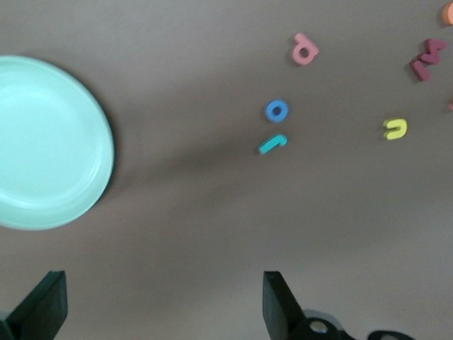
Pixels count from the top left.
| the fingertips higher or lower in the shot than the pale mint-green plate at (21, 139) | lower |
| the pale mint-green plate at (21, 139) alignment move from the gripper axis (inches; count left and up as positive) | (+7, +2) |
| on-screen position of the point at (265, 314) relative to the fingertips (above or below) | below |
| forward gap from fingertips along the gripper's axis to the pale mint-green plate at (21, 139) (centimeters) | 22 |
